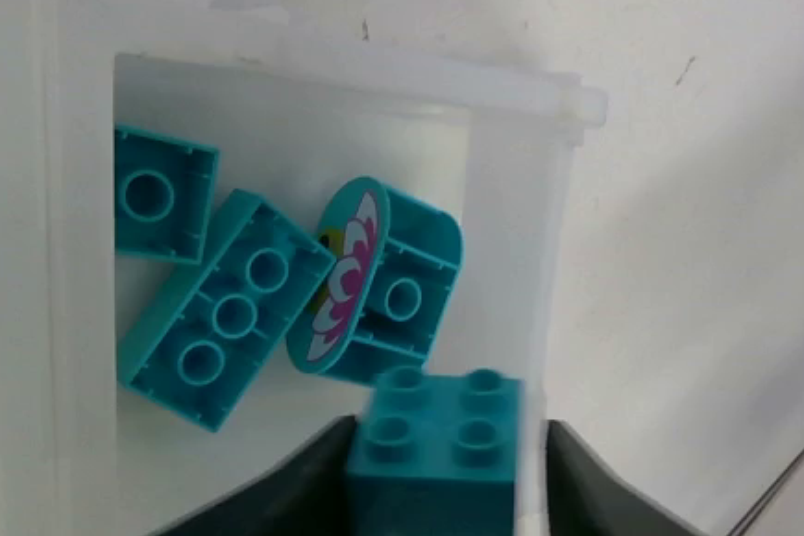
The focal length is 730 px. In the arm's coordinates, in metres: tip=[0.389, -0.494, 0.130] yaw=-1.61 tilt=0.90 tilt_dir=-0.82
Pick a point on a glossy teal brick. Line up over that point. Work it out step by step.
Glossy teal brick: at (167, 174)
Spot straight below the gripper: (270, 339)
Error right in the image ≈ -0.024 m
Error up in the image ≈ 0.047 m
Image right, in the arm's axes = (cos(yaw), sin(yaw)) = (cos(-1.61), sin(-1.61)) = (-0.039, -0.999)
Image up, in the arm's axes = (-sin(yaw), cos(yaw)) = (0.999, -0.039)
Move = error right × image right + error up × image up = -0.024 × (-0.039, -0.999) + 0.047 × (0.999, -0.039) = (0.048, 0.022) m
Target = tip + move = (0.389, -0.494) + (0.048, 0.022) = (0.437, -0.472) m
Length of the move = √(0.048² + 0.022²) = 0.053 m
Already lined up (within 0.02 m)? 0.053 ≥ 0.02, so no
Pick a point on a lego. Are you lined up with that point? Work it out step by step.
Lego: at (219, 316)
Spot straight below the gripper: (270, 339)
Error right in the image ≈ -0.012 m
Error up in the image ≈ 0.008 m
Image right, in the arm's axes = (cos(yaw), sin(yaw)) = (cos(-1.61), sin(-1.61)) = (-0.039, -0.999)
Image up, in the arm's axes = (-sin(yaw), cos(yaw)) = (0.999, -0.039)
Move = error right × image right + error up × image up = -0.012 × (-0.039, -0.999) + 0.008 × (0.999, -0.039) = (0.008, 0.012) m
Target = tip + move = (0.389, -0.494) + (0.008, 0.012) = (0.397, -0.482) m
Length of the move = √(0.008² + 0.012²) = 0.014 m
Lined up (within 0.02 m)? 0.014 < 0.02, so yes
